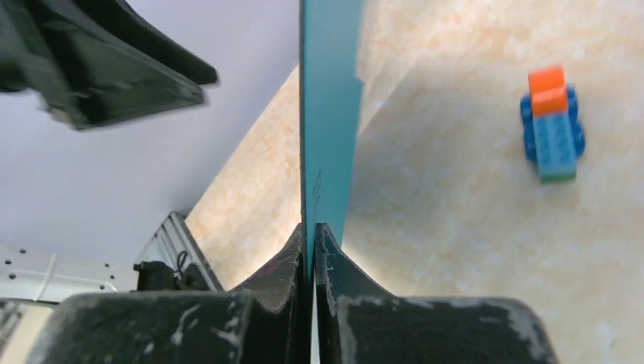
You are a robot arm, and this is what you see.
- Longest visible extent of the small blue-and-orange toy truck?
- I'd guess 124 mm.
- Distance of the small blue-and-orange toy truck from the lens?
- About 346 mm.
